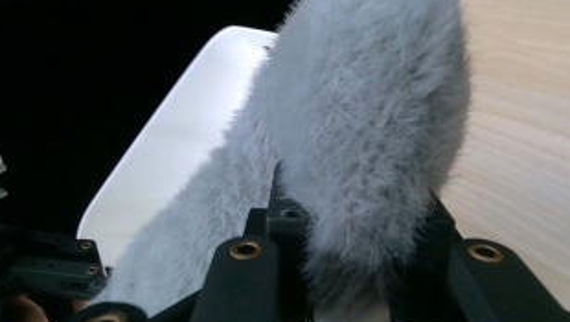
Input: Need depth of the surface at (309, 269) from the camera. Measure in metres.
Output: 0.080
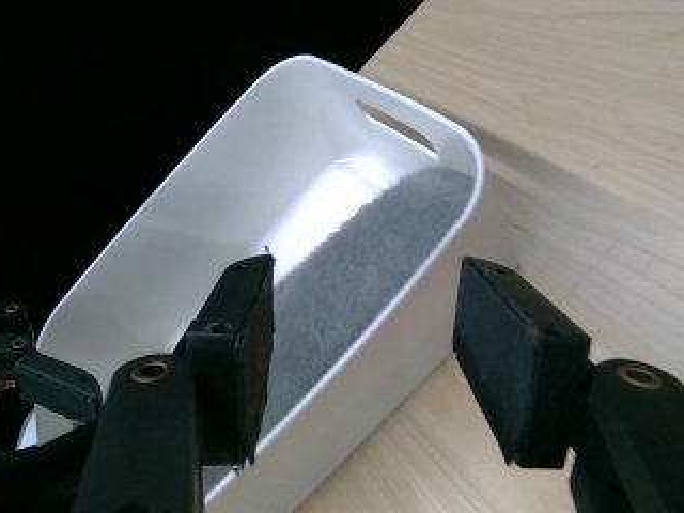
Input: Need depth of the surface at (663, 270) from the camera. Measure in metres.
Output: 0.226
